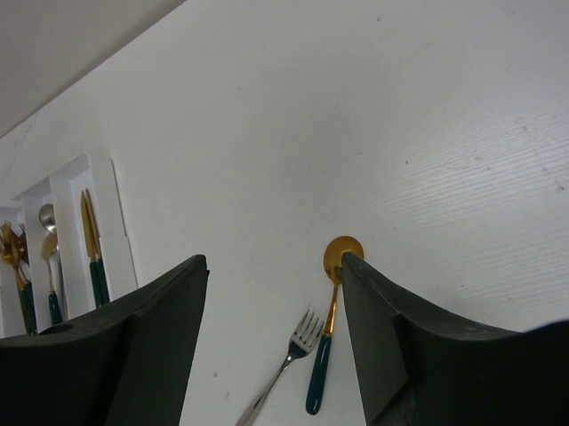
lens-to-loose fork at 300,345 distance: 37.0 cm
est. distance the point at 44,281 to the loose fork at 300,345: 43.9 cm
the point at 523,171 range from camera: 29.3 cm
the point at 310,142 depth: 38.1 cm
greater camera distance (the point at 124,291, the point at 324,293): the point at 124,291
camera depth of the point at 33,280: 54.4 cm
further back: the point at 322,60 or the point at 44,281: the point at 44,281
